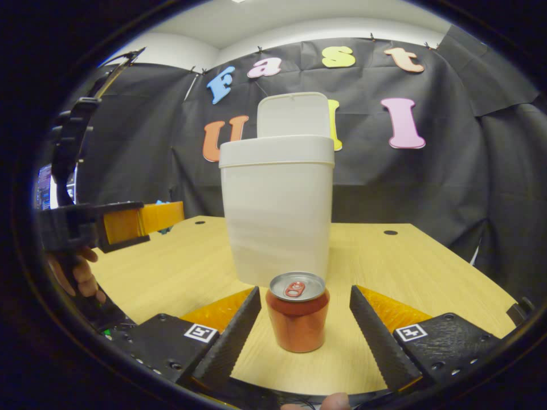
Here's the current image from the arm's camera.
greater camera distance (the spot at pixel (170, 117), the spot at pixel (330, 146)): spot at pixel (170, 117)
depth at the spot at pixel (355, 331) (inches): 7.0
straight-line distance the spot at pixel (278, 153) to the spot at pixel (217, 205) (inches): 33.1
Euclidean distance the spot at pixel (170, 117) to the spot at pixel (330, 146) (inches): 53.2
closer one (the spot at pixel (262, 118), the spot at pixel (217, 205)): spot at pixel (262, 118)
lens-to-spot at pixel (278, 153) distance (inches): 10.7
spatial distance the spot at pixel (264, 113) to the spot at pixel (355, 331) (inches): 22.8
